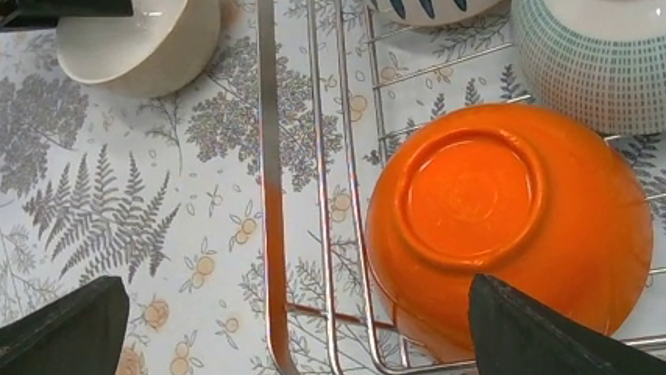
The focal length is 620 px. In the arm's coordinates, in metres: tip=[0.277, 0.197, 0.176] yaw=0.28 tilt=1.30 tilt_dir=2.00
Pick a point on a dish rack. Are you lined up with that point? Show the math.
Dish rack: at (403, 372)
Going straight down, the gripper lands at: (430, 356)
Offset right in the image ≈ -0.011 m
Offset up in the image ≈ -0.006 m
Image right, in the arm's axes = (cos(yaw), sin(yaw)) = (cos(0.28), sin(0.28)) = (0.961, 0.276)
Image up, in the arm's axes = (-sin(yaw), cos(yaw)) = (-0.276, 0.961)
Move = offset right × image right + offset up × image up = -0.011 × (0.961, 0.276) + (-0.006) × (-0.276, 0.961) = (-0.009, -0.009) m
Goal = tip + move = (0.277, 0.197) + (-0.009, -0.009) = (0.268, 0.188) m
Distance to move = √((-0.009)² + (-0.009)²) = 0.013 m
Lined up (within 0.02 m)? 0.013 < 0.02, so yes
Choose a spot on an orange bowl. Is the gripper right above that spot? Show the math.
Orange bowl: at (510, 192)
Going straight down, the gripper lands at: (430, 356)
Offset right in the image ≈ 0.042 m
Offset up in the image ≈ 0.048 m
Image right, in the arm's axes = (cos(yaw), sin(yaw)) = (cos(0.28), sin(0.28)) = (0.961, 0.276)
Image up, in the arm's axes = (-sin(yaw), cos(yaw)) = (-0.276, 0.961)
Move = offset right × image right + offset up × image up = 0.042 × (0.961, 0.276) + 0.048 × (-0.276, 0.961) = (0.027, 0.058) m
Goal = tip + move = (0.277, 0.197) + (0.027, 0.058) = (0.304, 0.255) m
Distance to move = √(0.027² + 0.058²) = 0.064 m
Lined up (within 0.02 m)? 0.064 ≥ 0.02, so no
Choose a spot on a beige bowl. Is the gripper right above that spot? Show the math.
Beige bowl: at (102, 52)
Going straight down, the gripper lands at: (430, 356)
Offset right in the image ≈ -0.220 m
Offset up in the image ≈ 0.226 m
Image right, in the arm's axes = (cos(yaw), sin(yaw)) = (cos(0.28), sin(0.28)) = (0.961, 0.276)
Image up, in the arm's axes = (-sin(yaw), cos(yaw)) = (-0.276, 0.961)
Move = offset right × image right + offset up × image up = -0.220 × (0.961, 0.276) + 0.226 × (-0.276, 0.961) = (-0.274, 0.156) m
Goal = tip + move = (0.277, 0.197) + (-0.274, 0.156) = (0.003, 0.353) m
Distance to move = √((-0.274)² + 0.156²) = 0.315 m
Lined up (within 0.02 m)? 0.315 ≥ 0.02, so no
